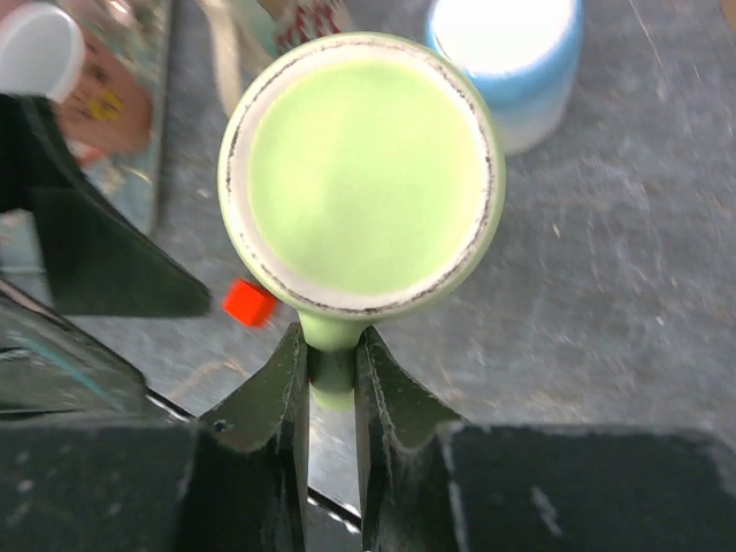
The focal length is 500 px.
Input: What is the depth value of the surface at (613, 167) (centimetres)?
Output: ~32.3 cm
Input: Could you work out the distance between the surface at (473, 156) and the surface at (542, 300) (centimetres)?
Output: ~24.2 cm
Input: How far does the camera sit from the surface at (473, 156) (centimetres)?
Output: ~9.9 cm
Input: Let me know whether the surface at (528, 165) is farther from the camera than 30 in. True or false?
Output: false
